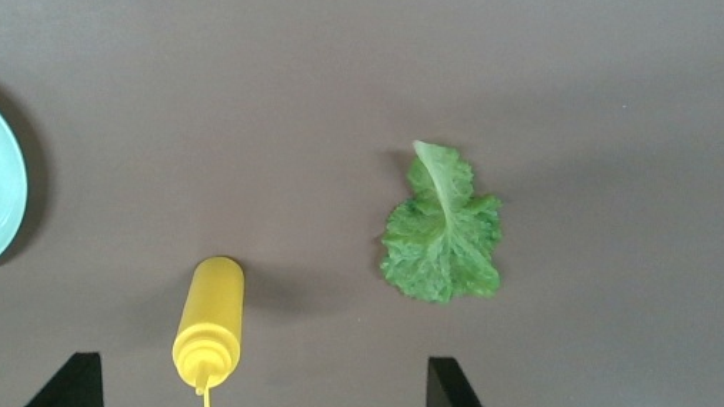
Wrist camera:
Operator: How much left-right adjustment before the fingers are lined up with the yellow squeeze bottle?
Robot: left 5.6 cm
Operator: How much left-right adjustment before the fingers are lined up with the leaf?
Robot: right 13.4 cm
Operator: I need the approach-axis distance from the fingertips to the leaf.
Robot: 32.8 cm
Operator: Teleop check — nudging the hand 9 cm forward, would it still be short of the yellow squeeze bottle?
Robot: yes
